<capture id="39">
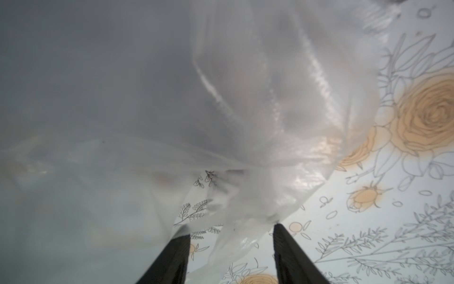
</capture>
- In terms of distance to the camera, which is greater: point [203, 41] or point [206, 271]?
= point [206, 271]
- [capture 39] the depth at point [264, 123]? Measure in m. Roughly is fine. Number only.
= 0.09
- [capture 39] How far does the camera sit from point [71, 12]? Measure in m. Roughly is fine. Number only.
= 0.08
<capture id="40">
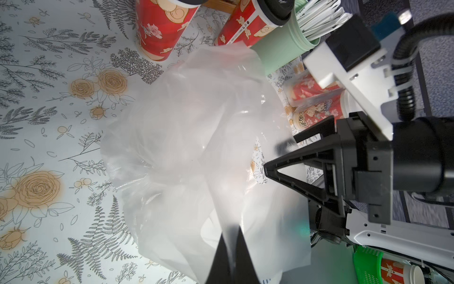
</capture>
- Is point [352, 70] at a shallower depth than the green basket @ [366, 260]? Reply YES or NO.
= YES.
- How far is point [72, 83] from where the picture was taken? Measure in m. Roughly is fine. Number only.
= 0.24
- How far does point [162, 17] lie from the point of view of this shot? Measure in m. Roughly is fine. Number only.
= 0.20
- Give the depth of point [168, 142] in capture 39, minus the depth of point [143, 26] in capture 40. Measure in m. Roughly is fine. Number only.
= -0.13
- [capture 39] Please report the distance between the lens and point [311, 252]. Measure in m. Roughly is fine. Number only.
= 0.12
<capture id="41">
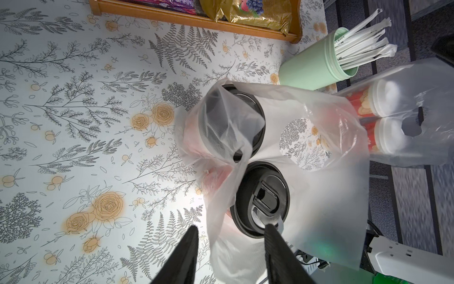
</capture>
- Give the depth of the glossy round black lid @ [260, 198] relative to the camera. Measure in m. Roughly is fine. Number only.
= 0.19
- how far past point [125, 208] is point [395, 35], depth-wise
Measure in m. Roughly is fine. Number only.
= 0.23
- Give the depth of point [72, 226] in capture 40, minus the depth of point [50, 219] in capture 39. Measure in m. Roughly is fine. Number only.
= 0.10
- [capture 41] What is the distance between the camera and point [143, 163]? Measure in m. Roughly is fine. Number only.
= 0.29
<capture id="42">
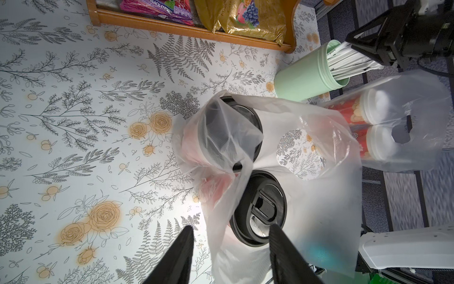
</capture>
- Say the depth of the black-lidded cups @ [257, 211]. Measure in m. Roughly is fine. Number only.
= 0.19
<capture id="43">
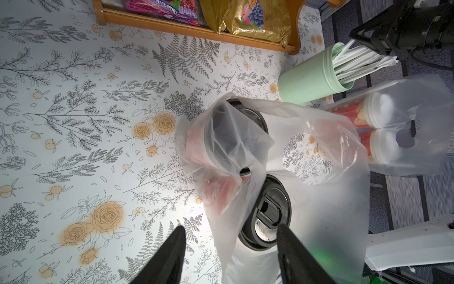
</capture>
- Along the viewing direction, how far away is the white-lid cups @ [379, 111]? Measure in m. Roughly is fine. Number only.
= 0.40
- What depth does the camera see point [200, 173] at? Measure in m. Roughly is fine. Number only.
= 0.33
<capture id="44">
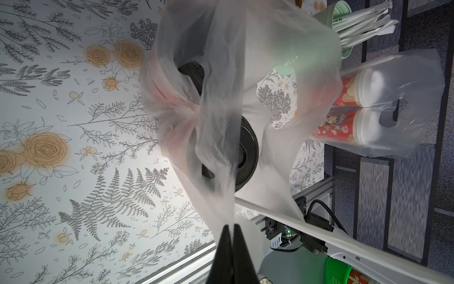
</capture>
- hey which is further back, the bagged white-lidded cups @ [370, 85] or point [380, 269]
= bagged white-lidded cups @ [370, 85]
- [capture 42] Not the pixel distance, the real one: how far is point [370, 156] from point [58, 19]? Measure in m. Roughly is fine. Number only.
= 0.70
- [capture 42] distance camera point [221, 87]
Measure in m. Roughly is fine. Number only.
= 0.39
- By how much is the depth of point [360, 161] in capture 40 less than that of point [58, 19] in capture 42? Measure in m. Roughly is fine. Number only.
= 0.11
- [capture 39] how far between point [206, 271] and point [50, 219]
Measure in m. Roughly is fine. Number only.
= 0.13
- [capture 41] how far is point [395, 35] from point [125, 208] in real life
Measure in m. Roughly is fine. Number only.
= 0.86
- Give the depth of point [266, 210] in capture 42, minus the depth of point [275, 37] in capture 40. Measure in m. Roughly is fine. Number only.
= -0.18
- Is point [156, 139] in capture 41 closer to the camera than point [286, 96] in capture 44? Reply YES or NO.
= YES.
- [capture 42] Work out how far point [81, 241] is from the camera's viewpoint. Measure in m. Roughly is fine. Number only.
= 0.24
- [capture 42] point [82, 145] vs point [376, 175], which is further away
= point [376, 175]
